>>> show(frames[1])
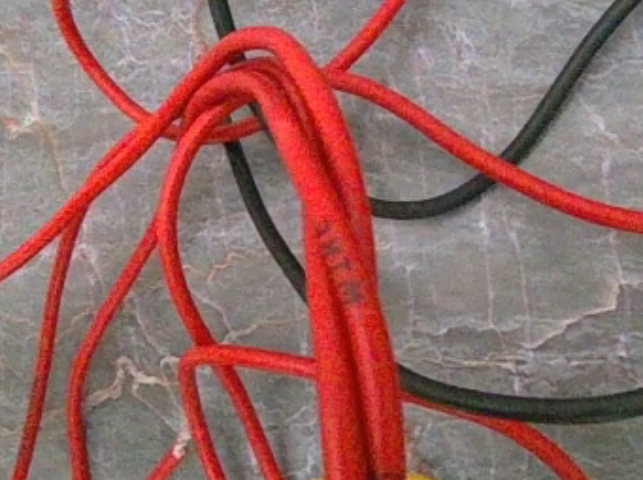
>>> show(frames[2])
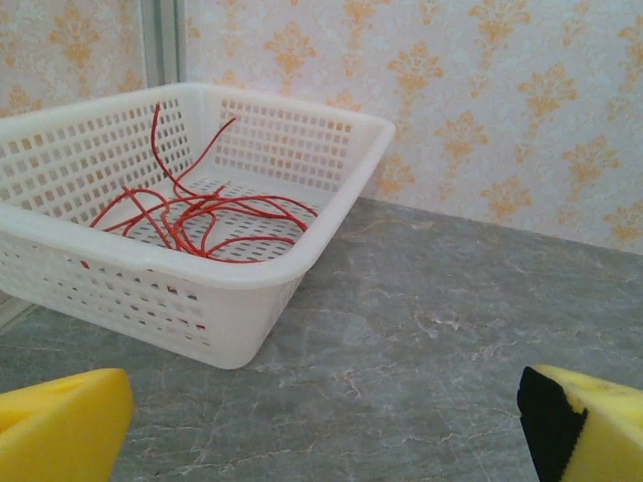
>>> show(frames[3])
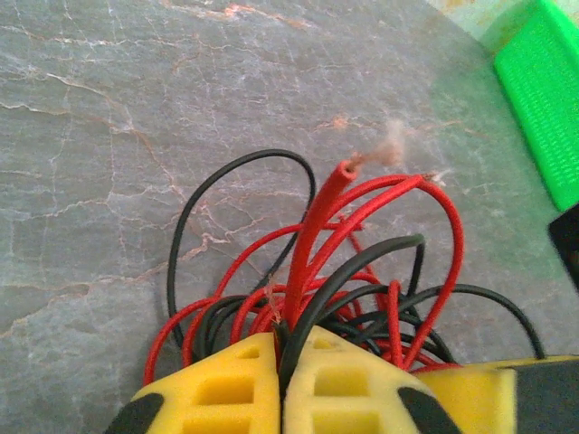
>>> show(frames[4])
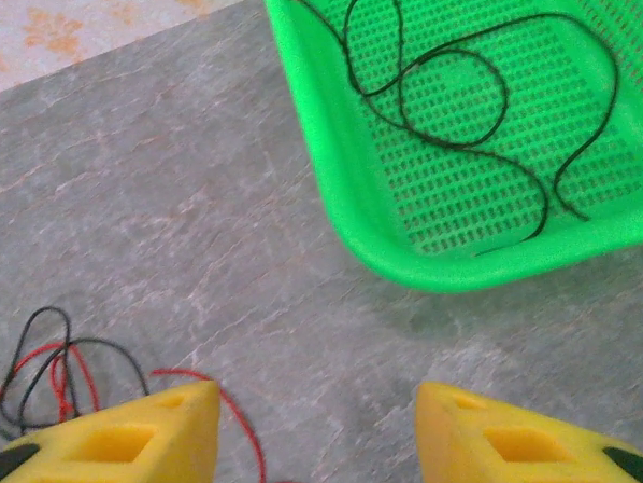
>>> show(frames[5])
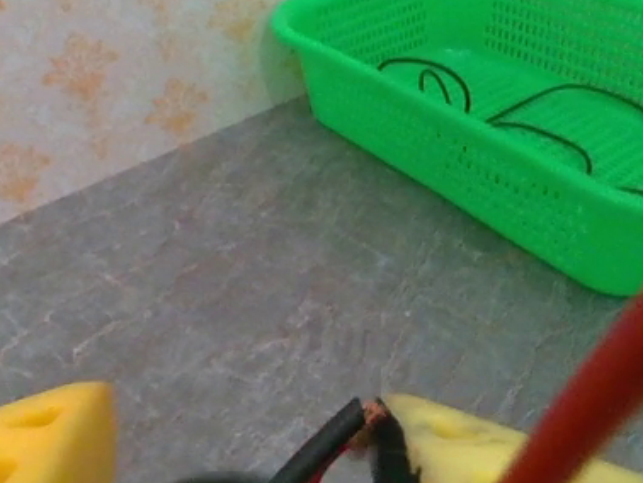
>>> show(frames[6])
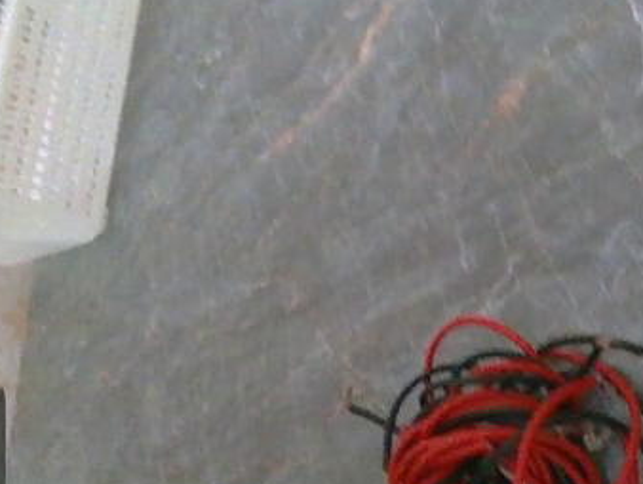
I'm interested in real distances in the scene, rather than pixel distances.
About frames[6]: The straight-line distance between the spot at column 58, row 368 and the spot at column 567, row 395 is 492 mm.
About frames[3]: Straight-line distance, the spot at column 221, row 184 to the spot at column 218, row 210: 15 mm.
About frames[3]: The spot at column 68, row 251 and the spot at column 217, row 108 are 116 mm apart.
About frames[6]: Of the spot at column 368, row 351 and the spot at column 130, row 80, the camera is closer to the spot at column 368, row 351.
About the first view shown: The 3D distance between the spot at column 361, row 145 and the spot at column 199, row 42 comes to 46 mm.
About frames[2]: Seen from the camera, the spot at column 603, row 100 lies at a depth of 410 mm.
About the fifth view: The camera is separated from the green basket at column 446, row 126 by 423 mm.
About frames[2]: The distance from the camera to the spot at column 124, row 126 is 385 mm.
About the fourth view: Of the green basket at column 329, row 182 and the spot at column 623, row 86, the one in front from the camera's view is the green basket at column 329, row 182.
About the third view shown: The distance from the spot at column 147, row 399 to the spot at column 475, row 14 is 692 mm.
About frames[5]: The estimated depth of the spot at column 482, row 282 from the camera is 445 mm.
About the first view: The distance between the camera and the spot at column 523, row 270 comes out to 127 mm.
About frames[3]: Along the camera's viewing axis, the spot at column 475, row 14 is 558 mm out.
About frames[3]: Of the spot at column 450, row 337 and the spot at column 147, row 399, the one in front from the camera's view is the spot at column 147, row 399.
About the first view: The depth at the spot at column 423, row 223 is 136 mm.
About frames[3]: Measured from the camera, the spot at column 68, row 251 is 136 mm away.
